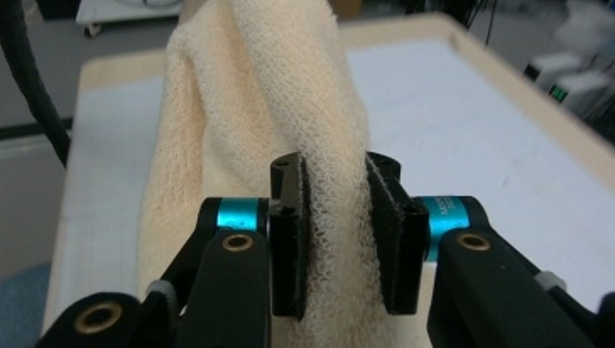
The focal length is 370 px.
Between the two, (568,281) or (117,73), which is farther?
(117,73)

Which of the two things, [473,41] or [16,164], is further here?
[16,164]

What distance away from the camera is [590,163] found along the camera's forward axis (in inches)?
15.89

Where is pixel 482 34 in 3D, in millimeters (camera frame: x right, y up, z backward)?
(963, 769, -2043)

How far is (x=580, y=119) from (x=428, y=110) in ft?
4.675

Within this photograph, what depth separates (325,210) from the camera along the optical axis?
0.304ft

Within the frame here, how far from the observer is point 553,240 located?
329 millimetres

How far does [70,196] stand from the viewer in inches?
13.24

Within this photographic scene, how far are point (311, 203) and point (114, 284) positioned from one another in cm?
25.2

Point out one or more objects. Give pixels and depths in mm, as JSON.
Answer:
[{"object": "towel", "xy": [266, 70], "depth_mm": 117}]

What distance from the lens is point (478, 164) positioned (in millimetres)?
389

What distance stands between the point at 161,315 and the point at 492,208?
0.351 m

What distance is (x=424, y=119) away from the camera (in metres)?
0.435

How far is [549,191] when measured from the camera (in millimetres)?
369

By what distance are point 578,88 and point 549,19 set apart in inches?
42.25

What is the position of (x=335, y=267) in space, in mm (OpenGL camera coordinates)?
(7, -23, -89)

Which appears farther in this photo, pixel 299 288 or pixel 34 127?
pixel 34 127

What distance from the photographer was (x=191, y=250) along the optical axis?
7.1 centimetres
